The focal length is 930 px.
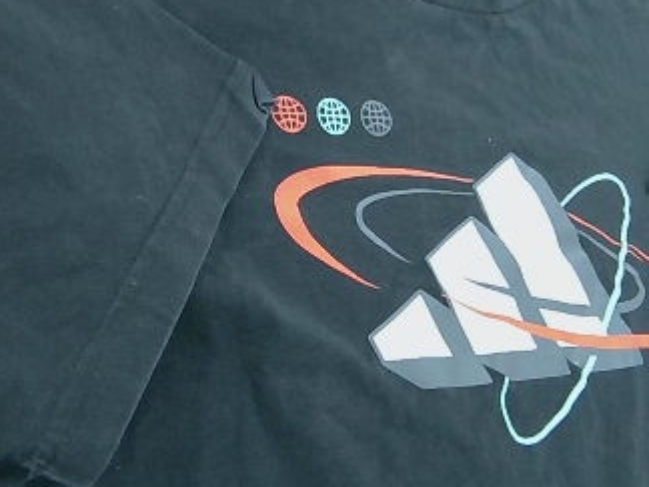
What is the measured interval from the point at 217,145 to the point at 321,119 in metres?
0.054

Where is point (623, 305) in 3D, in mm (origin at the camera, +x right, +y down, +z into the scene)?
(158, 33, 487)

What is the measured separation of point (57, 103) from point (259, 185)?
0.088 m

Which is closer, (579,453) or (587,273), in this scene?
(579,453)

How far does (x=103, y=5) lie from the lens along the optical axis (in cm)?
38.1

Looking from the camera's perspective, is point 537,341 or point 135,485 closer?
point 135,485

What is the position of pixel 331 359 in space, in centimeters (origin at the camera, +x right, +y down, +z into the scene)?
(0.3, 4.9, 39.0)

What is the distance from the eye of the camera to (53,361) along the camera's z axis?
324 mm

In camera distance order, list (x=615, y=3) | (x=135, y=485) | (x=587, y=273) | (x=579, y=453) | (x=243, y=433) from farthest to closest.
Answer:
(x=615, y=3) > (x=587, y=273) > (x=579, y=453) > (x=243, y=433) > (x=135, y=485)

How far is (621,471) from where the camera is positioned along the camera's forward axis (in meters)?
0.455

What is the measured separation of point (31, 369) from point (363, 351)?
141mm

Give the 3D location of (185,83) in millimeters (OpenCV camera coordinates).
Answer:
(-58, -67, 391)

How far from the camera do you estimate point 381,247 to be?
1.373ft

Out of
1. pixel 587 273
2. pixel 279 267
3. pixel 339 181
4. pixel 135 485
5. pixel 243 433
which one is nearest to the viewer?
pixel 135 485

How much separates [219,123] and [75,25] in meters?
0.069

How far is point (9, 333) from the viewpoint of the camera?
0.322 meters

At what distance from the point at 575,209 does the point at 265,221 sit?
0.604 ft

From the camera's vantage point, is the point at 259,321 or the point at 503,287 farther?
the point at 503,287

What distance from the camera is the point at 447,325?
426 millimetres

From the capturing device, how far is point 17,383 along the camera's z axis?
0.316 metres

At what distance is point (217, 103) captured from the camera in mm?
397

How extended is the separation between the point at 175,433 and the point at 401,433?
0.101 meters

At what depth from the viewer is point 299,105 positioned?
41.7cm
